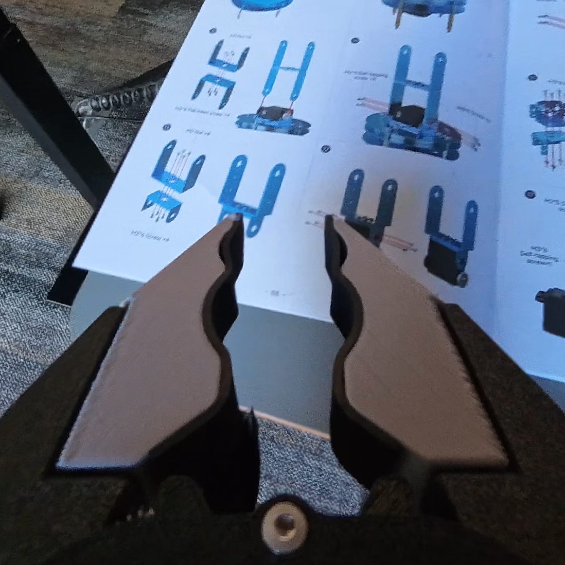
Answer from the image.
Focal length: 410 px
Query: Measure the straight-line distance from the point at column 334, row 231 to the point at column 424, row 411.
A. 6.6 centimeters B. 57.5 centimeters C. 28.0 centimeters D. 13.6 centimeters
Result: A. 6.6 centimeters
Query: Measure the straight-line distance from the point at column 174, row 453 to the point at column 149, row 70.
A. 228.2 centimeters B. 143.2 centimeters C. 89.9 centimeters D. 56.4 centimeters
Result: B. 143.2 centimeters
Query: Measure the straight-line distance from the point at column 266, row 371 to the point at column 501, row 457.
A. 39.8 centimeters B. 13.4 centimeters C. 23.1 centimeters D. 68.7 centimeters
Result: B. 13.4 centimeters
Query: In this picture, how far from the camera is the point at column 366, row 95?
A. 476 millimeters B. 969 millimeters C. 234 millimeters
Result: C. 234 millimeters
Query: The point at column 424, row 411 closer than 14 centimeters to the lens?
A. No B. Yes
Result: B. Yes
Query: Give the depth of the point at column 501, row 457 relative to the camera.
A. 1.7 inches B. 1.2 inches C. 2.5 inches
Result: C. 2.5 inches
